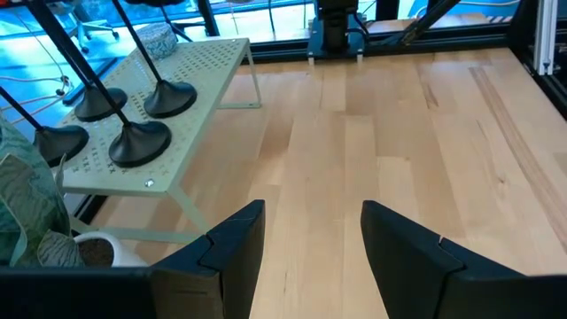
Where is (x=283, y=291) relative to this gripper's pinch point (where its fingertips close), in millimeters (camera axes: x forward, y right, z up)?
(219, -13, -128)

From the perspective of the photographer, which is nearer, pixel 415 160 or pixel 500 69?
pixel 415 160

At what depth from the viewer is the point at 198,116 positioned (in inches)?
13.61

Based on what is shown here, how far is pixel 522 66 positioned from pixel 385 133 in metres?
0.326

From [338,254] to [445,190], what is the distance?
0.173 metres

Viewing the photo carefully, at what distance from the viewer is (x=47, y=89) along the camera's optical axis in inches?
105.02

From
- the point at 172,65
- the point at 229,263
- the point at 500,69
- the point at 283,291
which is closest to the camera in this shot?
the point at 229,263

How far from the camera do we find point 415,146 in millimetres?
447

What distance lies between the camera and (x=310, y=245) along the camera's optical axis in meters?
0.362

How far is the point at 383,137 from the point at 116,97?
1.320 ft

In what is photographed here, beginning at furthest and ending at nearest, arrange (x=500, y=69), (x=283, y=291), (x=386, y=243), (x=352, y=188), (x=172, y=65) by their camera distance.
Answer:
1. (x=500, y=69)
2. (x=172, y=65)
3. (x=352, y=188)
4. (x=283, y=291)
5. (x=386, y=243)

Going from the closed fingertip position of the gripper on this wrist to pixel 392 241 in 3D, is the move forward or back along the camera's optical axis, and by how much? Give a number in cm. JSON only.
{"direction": "back", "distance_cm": 3.0}

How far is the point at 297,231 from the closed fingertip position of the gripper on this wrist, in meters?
0.277

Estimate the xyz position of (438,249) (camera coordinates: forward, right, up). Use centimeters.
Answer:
(6.7, 3.6, -2.1)

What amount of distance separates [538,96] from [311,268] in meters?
0.489

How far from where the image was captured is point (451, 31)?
633 mm

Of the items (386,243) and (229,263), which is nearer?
(229,263)

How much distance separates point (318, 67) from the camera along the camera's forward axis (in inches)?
25.43

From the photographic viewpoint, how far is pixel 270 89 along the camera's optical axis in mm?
615

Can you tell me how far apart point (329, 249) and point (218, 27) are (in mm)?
2498

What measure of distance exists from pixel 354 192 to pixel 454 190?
0.431 feet

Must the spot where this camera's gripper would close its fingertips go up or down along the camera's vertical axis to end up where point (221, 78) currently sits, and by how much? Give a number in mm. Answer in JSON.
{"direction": "up", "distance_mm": 137}

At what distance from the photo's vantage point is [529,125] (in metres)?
0.444

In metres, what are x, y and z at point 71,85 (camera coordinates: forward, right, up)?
(2.639, -1.997, 0.716)

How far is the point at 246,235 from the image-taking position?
7.6 cm

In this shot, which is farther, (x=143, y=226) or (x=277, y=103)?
(x=277, y=103)

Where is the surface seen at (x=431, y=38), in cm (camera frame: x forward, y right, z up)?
(63.4, 32.3, 27.6)
